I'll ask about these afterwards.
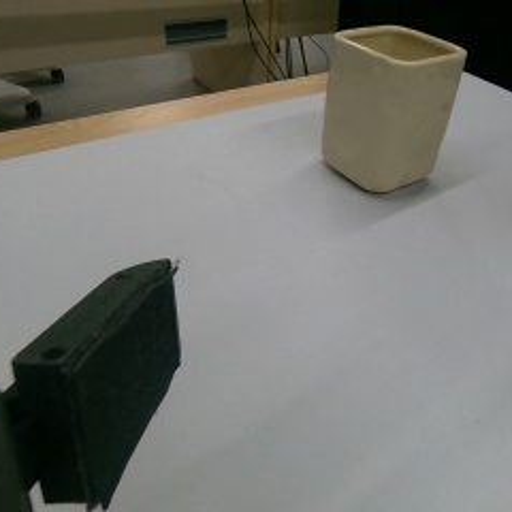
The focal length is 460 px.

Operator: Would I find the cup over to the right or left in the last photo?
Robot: right
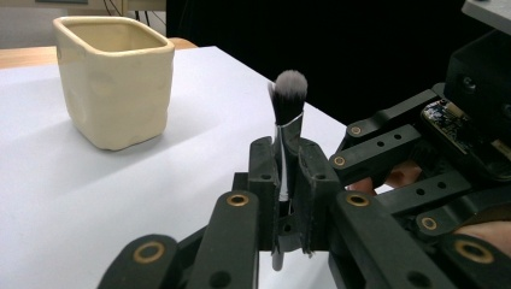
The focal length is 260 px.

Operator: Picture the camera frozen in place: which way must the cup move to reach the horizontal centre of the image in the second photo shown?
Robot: right
